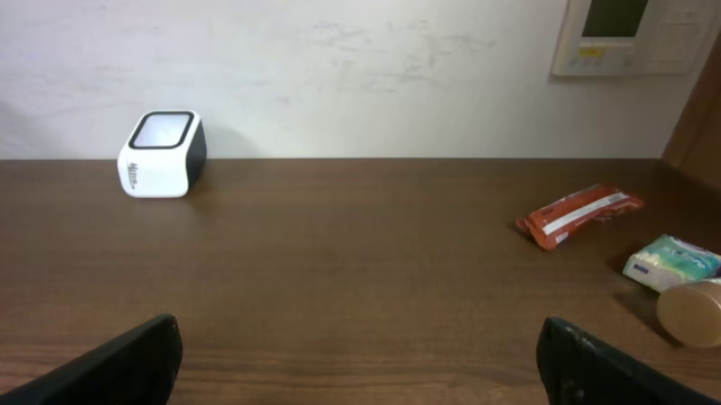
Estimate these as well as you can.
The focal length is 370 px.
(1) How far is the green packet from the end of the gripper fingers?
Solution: 38.3 cm
